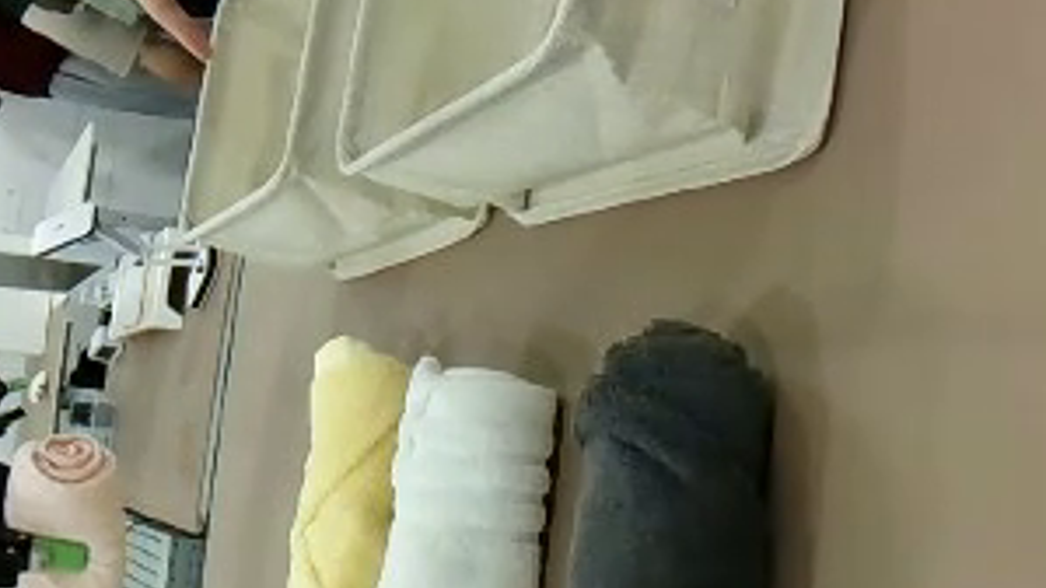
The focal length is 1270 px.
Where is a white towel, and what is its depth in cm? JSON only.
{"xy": [460, 582], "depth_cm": 62.4}
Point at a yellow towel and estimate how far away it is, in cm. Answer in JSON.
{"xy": [358, 383], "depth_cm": 78.6}
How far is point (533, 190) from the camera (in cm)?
68.8
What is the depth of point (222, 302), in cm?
213.3
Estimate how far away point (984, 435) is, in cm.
41.4
